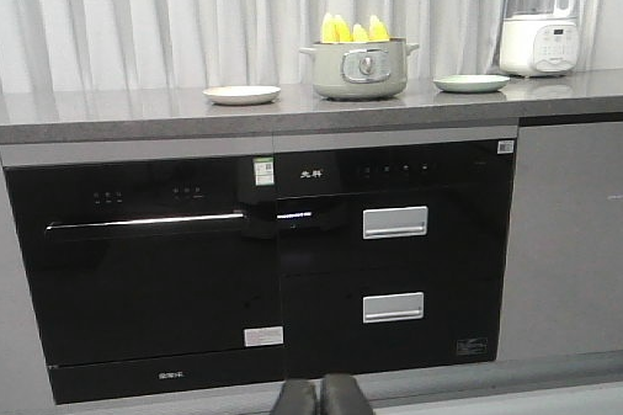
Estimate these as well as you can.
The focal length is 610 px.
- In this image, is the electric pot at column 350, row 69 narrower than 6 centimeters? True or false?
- false
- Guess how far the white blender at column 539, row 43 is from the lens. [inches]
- Depth: 71.4 inches.
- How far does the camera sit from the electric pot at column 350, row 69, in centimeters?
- The electric pot at column 350, row 69 sits about 145.9 centimeters away.
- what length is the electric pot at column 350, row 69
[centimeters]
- It's 23.2 centimeters long.
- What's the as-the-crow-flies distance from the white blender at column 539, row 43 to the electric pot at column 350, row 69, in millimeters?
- Roughly 705 millimeters.
